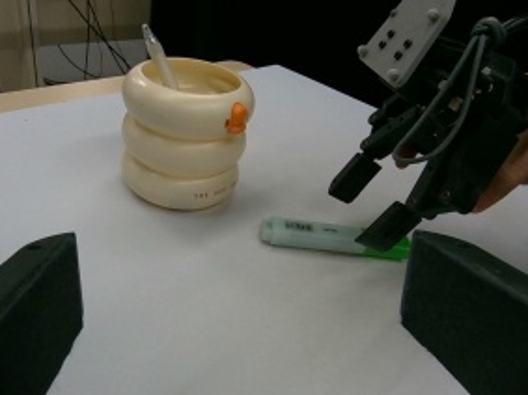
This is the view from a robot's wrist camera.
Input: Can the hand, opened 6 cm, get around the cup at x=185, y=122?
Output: No.
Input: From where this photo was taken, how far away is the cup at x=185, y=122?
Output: ~28.3 cm.
